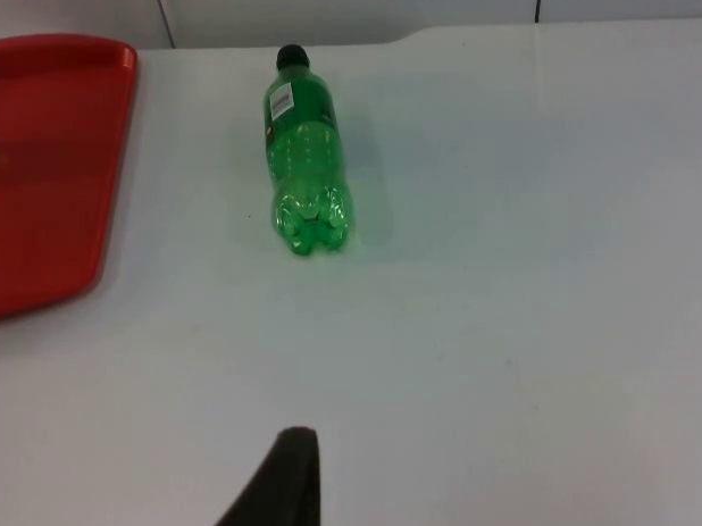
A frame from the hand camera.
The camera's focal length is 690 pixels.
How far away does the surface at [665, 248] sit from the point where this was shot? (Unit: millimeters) 511 mm.
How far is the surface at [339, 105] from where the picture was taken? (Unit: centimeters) 67.1 cm.
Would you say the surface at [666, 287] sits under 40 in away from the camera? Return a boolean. True
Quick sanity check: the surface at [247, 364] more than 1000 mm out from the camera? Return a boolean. False
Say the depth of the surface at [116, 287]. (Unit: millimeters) 534 mm.
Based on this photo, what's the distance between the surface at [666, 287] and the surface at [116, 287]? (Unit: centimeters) 40.3 cm.
